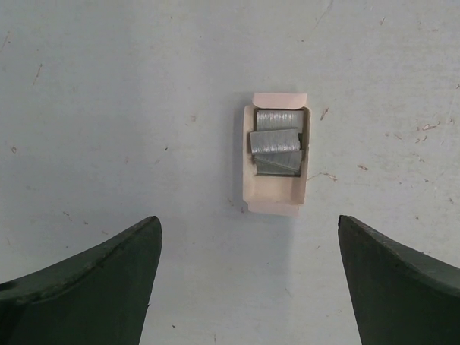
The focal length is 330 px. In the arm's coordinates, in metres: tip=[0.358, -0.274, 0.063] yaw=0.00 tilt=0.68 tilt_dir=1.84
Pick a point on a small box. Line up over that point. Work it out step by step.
Small box: at (272, 193)
Going straight down, the gripper lands at: (265, 198)
Gap right in the picture ≈ 0.003 m
Gap up in the picture ≈ 0.002 m
Picture right, in the arm's axes = (cos(yaw), sin(yaw)) = (cos(0.00), sin(0.00)) = (1.000, 0.000)
Picture up, in the arm's axes = (-sin(yaw), cos(yaw)) = (0.000, 1.000)
Move = gap right × picture right + gap up × picture up = 0.003 × (1.000, 0.000) + 0.002 × (0.000, 1.000) = (0.003, 0.002) m
New position = tip + move = (0.358, -0.274) + (0.003, 0.002) = (0.361, -0.272) m
Length of the move = √(0.003² + 0.002²) = 0.004 m
Lined up already (within 0.02 m)? 0.004 < 0.02, so yes
